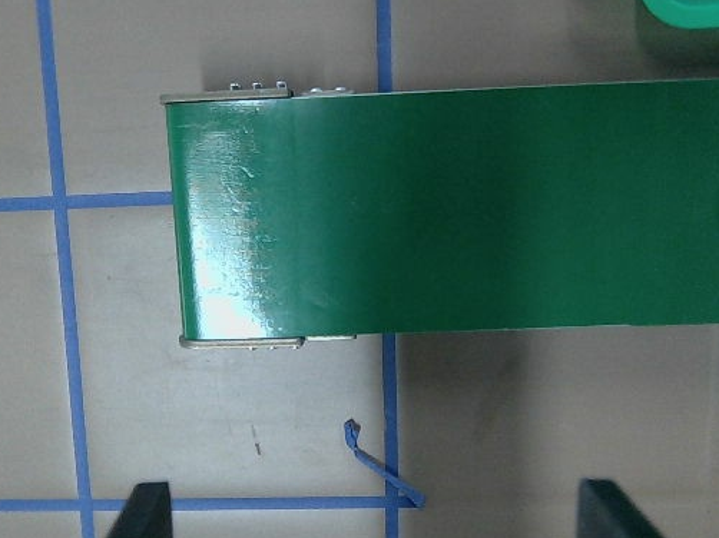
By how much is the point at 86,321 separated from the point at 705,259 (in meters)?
0.429

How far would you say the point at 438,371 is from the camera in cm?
50.3

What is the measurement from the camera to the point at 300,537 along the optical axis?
526 millimetres

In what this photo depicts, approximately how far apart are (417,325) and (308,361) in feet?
0.378

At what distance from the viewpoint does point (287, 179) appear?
0.407m

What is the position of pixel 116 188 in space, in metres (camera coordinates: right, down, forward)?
(-0.179, -0.060, 0.479)

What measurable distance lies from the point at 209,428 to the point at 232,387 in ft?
0.126

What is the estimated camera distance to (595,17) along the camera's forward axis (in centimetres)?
46.2

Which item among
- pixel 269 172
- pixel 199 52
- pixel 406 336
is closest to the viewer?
pixel 269 172

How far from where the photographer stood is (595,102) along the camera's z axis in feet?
1.313

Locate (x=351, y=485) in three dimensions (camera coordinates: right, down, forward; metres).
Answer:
(-0.006, 0.168, 0.518)

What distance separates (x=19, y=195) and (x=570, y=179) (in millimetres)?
387

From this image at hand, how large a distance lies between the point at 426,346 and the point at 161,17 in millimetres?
307

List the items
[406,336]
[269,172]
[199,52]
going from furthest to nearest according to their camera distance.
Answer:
[406,336], [199,52], [269,172]

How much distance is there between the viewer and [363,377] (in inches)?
19.84

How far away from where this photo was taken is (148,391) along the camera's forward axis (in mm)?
506

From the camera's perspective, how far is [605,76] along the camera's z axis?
1.536ft

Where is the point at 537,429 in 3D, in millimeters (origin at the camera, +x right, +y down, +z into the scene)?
(134, 122, 512)

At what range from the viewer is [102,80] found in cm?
46.6

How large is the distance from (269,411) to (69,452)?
0.162m

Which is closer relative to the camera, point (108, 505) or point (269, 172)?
point (269, 172)

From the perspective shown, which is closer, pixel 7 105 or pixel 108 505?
pixel 7 105

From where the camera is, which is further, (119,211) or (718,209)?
(119,211)
